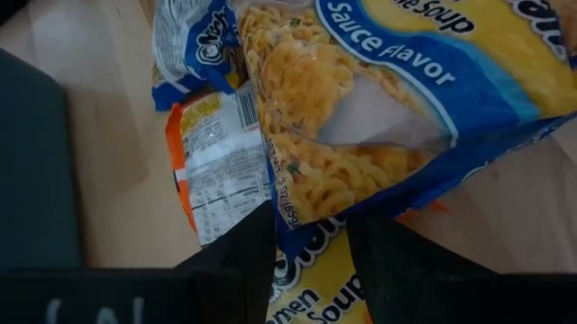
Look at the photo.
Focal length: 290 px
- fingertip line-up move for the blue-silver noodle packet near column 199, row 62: 55 mm to the left, then 54 mm up.
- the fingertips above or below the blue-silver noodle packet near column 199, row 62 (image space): Below.
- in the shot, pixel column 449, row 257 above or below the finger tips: Below.
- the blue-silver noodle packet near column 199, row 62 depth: 144 mm.
